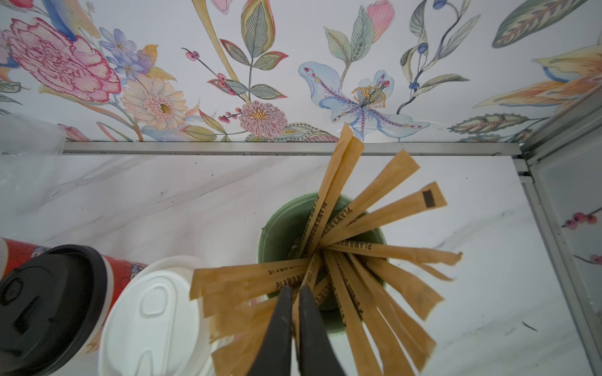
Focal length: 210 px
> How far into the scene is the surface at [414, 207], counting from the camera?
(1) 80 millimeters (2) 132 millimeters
2
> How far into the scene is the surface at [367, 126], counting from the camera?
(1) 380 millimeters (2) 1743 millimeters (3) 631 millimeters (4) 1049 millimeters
1
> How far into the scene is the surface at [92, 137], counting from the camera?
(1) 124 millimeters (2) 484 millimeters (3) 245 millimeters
2
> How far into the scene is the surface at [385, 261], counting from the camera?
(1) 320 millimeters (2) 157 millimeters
2
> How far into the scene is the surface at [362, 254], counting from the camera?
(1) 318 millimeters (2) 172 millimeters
2
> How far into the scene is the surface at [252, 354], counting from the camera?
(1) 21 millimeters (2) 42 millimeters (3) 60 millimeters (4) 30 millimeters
3
